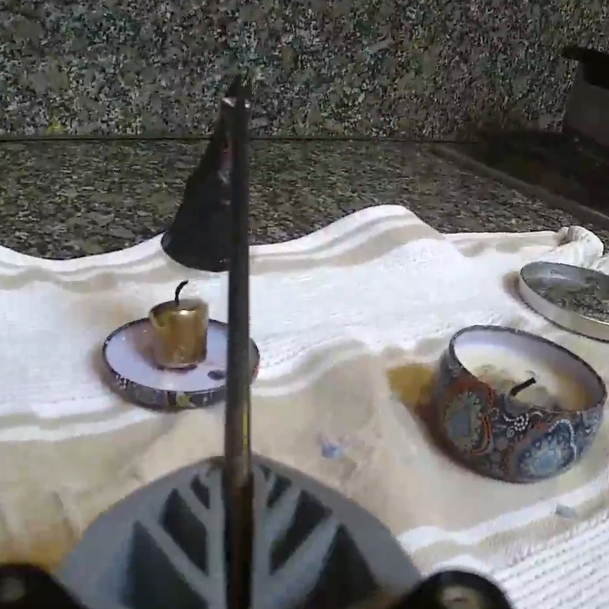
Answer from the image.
which way does the gold candle stub need to move to get to the painted candle bowl near 515,402? left or right?
[A] right
[B] left
A
In the robot's view, is the painted candle bowl near 515,402 wider than 30 mm?
[A] No
[B] Yes
B
